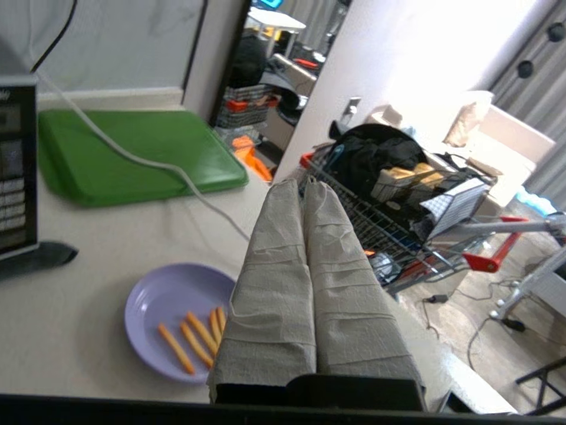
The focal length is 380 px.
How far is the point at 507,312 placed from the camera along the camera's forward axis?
7.455 feet

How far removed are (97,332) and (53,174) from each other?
1.061 ft

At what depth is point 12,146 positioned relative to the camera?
1.285ft

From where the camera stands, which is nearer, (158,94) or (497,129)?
(158,94)

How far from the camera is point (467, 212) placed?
117.9cm

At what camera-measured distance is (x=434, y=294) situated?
2178 millimetres

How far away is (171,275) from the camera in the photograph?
0.583 m

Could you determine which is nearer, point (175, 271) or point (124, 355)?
point (124, 355)

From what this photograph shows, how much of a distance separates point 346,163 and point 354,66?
61.3 cm

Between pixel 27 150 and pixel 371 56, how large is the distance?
1586 mm

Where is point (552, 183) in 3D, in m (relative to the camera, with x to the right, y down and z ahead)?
(2.533, -0.275, 3.711)

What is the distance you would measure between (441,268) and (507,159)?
2546 millimetres

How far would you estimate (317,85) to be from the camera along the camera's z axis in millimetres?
1502

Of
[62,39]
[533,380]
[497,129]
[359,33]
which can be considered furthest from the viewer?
[497,129]

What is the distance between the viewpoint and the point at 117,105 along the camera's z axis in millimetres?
884

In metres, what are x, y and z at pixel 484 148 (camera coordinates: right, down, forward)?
(1.643, -0.523, 3.201)

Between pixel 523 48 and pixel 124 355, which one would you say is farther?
pixel 523 48

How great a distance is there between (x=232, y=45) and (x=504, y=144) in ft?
9.805

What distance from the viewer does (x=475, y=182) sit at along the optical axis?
1.182 metres

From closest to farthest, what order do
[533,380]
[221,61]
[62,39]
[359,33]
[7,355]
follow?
[7,355] → [62,39] → [221,61] → [359,33] → [533,380]

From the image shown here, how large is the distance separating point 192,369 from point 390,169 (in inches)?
36.12

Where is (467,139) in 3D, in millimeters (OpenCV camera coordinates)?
(1392, -556, 2961)

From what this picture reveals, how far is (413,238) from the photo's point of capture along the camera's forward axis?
114.6cm
